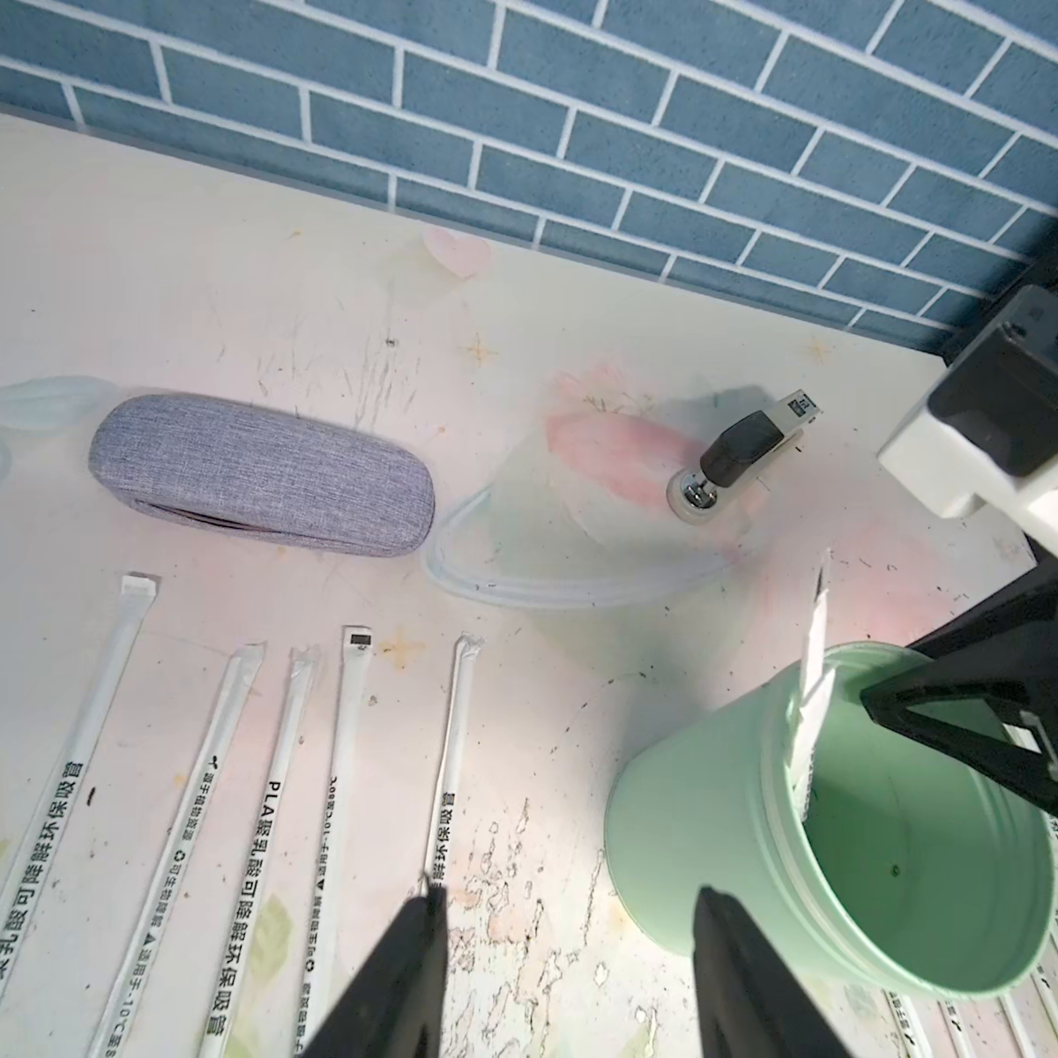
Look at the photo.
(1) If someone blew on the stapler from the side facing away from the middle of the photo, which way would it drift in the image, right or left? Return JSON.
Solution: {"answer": "left"}
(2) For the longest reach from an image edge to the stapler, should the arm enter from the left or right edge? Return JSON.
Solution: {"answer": "left"}
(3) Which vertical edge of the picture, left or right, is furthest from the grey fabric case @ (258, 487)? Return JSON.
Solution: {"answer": "right"}
